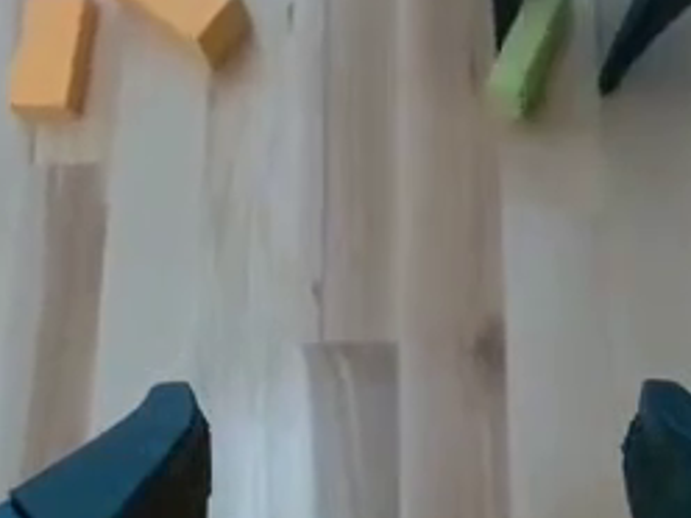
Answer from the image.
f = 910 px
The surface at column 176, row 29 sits 39.5 cm from the camera.
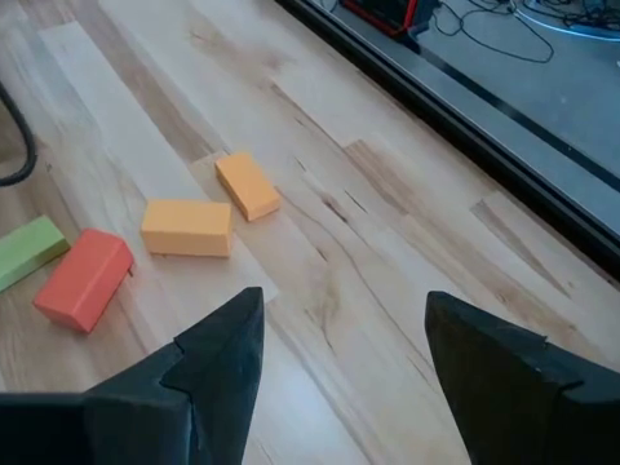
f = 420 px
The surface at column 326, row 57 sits 47.6 cm from the camera.
